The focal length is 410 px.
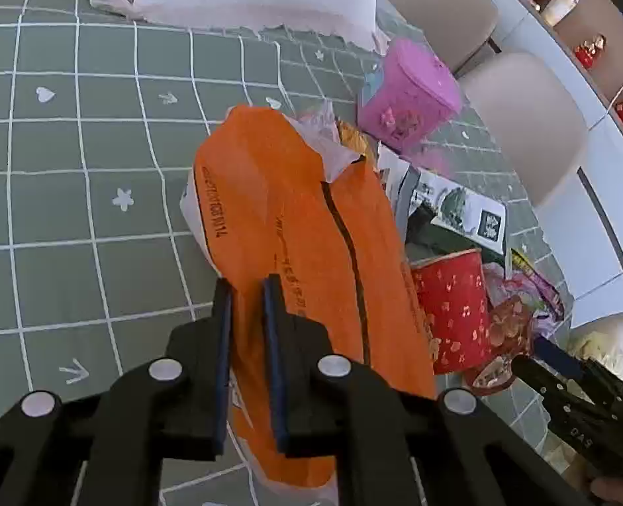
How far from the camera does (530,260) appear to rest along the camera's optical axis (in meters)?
0.520

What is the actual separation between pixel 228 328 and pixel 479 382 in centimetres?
28.6

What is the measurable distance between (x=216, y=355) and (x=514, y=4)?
147.1 cm

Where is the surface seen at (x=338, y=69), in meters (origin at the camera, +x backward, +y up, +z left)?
(-0.449, 0.215, -0.038)

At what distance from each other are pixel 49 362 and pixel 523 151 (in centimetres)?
116.0

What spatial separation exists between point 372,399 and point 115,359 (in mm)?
168

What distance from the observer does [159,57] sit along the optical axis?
0.293 m

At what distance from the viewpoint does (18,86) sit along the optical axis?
21.5 centimetres

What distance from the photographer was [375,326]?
139 millimetres

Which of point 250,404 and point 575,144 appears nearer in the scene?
point 250,404

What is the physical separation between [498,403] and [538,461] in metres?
0.348

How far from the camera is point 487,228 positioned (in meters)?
0.376

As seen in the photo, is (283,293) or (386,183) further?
(386,183)

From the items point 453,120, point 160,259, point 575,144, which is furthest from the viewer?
point 575,144

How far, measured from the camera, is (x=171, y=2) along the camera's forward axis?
0.320 metres

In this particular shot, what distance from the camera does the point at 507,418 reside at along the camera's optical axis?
1.162 ft

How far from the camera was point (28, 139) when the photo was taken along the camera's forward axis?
0.208 metres

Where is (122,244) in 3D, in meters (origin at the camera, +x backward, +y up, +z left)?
(-0.223, 0.003, 0.111)

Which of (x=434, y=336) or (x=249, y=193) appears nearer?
(x=249, y=193)

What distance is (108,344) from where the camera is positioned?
19.6cm

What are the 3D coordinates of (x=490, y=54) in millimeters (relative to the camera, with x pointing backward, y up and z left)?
(-1081, 586, -591)

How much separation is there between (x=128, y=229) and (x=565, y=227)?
1278mm

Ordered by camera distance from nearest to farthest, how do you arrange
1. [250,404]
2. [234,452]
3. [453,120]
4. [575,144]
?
[250,404], [234,452], [453,120], [575,144]
